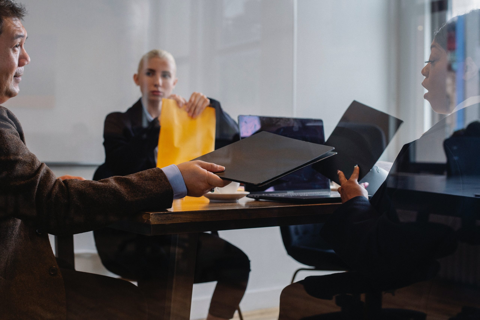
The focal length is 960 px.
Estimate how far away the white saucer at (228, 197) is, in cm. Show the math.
Opposite edges: (203, 195), (248, 193)
Real size ≈ 15.0 cm
Apparent size = sqrt((248 - 203)^2 + (195 - 193)^2) = 45 px
Distance from the camera = focal length * real size / apparent size = 960 * 15.0 / 45 = 320.0 cm
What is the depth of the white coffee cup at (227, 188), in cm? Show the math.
Opposite edges: (215, 187), (238, 187)
Real size ≈ 7.9 cm
Apparent size = 238 - 215 = 23 px
Distance from the camera = focal length * real size / apparent size = 960 * 7.9 / 23 = 329.7 cm
